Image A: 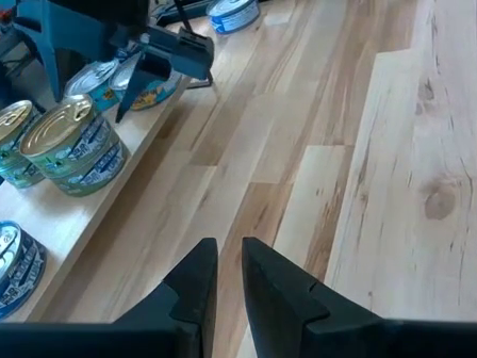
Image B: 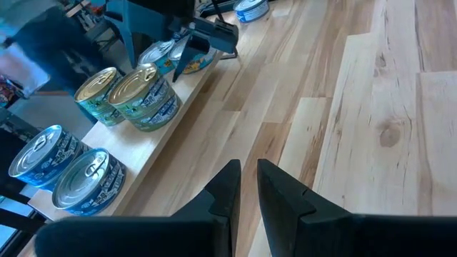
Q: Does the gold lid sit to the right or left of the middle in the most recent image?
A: left
